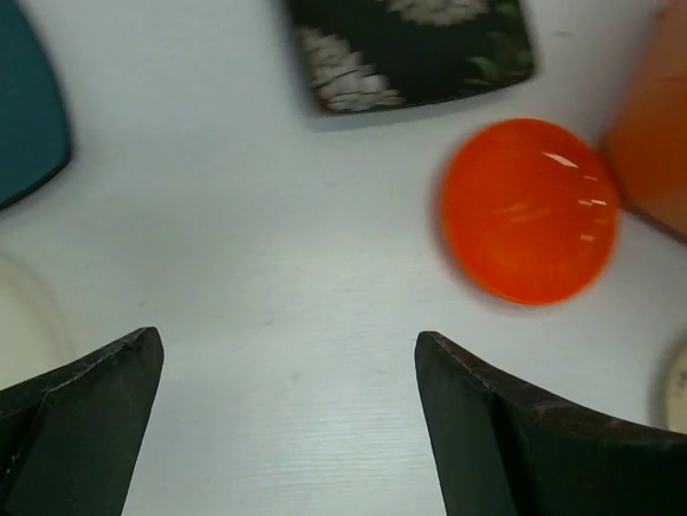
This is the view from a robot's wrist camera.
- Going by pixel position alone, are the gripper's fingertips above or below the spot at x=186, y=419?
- Above.
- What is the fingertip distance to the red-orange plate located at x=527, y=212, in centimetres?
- About 30.6 cm.
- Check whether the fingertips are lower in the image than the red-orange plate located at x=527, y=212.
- Yes.
